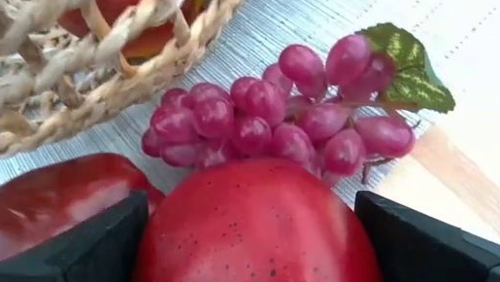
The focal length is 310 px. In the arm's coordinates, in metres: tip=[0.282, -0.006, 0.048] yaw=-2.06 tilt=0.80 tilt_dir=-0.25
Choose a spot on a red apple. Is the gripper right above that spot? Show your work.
Red apple: at (258, 249)
Spot straight below the gripper: (257, 202)
Error right in the picture ≈ 0.005 m
Error up in the picture ≈ -0.019 m
Picture right, in the arm's axes = (cos(yaw), sin(yaw)) = (cos(-2.06), sin(-2.06)) = (-0.470, -0.883)
Picture up, in the arm's axes = (-sin(yaw), cos(yaw)) = (0.883, -0.470)
Move = error right * picture right + error up * picture up = 0.005 * (-0.470, -0.883) + (-0.019) * (0.883, -0.470) = (-0.019, 0.005) m
Goal = tip + move = (0.282, -0.006) + (-0.019, 0.005) = (0.263, -0.001) m
Length of the move = sqrt((-0.019)^2 + 0.005^2) = 0.01965 m
Lined up (within 0.02 m)? 0.01965 < 0.02, so yes
